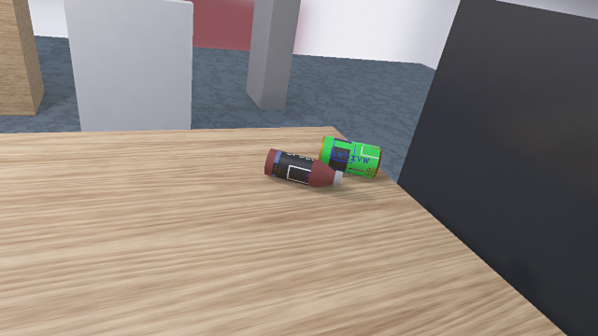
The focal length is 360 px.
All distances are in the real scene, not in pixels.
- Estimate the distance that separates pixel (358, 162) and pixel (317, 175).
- 108 mm
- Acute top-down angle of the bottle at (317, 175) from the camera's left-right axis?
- 12°
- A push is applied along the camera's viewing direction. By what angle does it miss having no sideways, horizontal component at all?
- 61°
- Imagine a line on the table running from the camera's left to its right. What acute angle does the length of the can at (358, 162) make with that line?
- 9°
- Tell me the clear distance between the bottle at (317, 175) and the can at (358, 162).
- 28 mm
